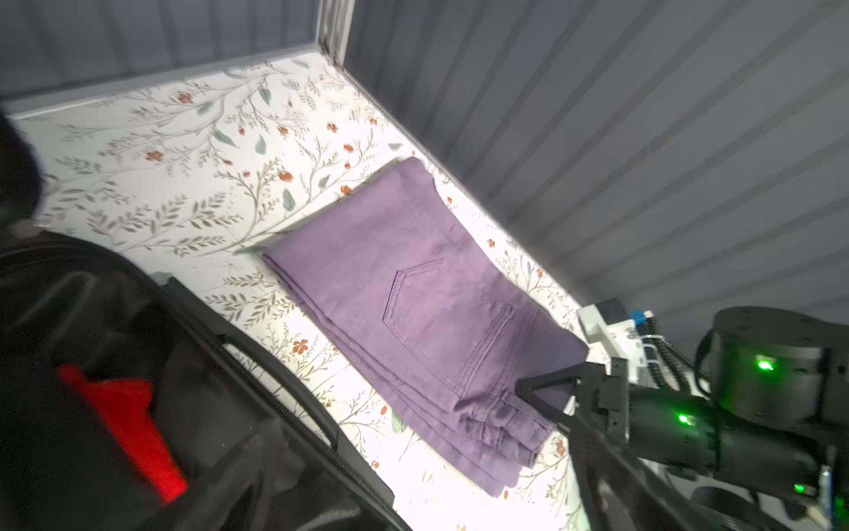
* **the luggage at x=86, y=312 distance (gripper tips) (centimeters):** 25
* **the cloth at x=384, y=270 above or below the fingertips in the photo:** above
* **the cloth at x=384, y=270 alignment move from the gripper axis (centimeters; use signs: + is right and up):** -4, -8
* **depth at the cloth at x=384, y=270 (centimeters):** 36
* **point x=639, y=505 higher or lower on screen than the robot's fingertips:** lower
